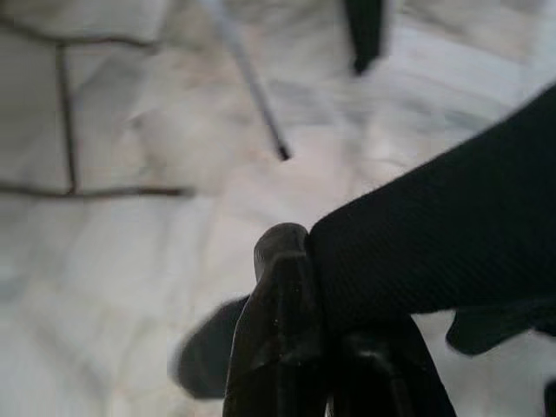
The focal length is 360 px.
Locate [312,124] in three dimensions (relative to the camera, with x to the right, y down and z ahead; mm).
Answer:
(75, -196, 834)

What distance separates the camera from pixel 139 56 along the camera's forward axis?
3.179 feet

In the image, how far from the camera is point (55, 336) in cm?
78.8

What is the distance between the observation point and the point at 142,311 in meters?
0.76

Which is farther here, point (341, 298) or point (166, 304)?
point (166, 304)

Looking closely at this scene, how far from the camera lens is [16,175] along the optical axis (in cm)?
91.9

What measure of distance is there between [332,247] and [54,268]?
3.100ft

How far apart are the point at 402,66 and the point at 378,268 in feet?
2.95

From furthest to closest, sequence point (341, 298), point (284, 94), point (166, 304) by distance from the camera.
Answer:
point (284, 94) → point (166, 304) → point (341, 298)

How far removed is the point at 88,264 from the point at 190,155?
348 millimetres

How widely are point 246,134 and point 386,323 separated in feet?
2.68

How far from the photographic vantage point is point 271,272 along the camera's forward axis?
6.7 centimetres

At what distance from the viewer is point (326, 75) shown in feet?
2.84

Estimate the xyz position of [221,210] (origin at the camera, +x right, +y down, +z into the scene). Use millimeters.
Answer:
(-135, 6, 805)

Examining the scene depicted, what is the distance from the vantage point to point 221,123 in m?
0.86

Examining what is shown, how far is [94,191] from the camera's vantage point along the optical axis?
81.2cm

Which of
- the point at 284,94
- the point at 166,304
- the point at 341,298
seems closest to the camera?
the point at 341,298

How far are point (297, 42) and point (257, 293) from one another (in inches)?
37.38

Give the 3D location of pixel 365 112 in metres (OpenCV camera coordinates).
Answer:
(0.199, -0.223, 0.825)

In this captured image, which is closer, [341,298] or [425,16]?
[341,298]

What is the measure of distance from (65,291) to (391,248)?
0.93 meters

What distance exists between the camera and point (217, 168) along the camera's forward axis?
2.739 feet
